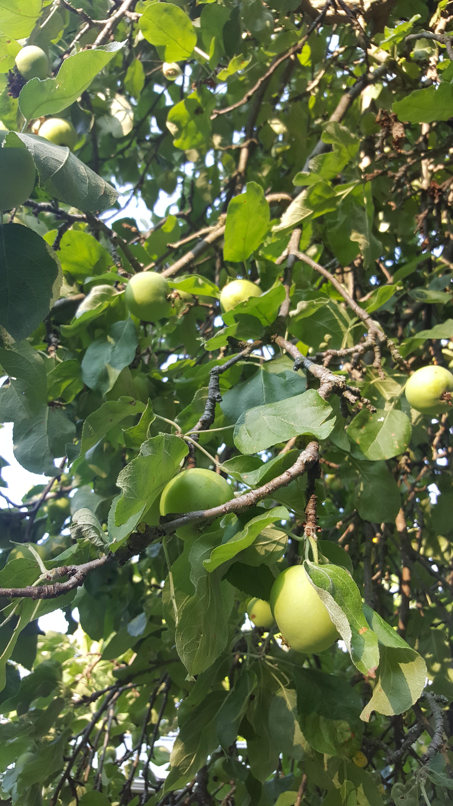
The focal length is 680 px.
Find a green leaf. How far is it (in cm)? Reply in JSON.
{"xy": [202, 612], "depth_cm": 43.1}
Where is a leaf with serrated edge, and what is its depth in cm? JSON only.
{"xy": [346, 613], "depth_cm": 38.6}
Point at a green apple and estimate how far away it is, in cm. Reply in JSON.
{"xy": [301, 612], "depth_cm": 41.7}
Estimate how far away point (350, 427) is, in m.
0.605
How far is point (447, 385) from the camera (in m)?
0.599
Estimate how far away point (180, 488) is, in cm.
43.8
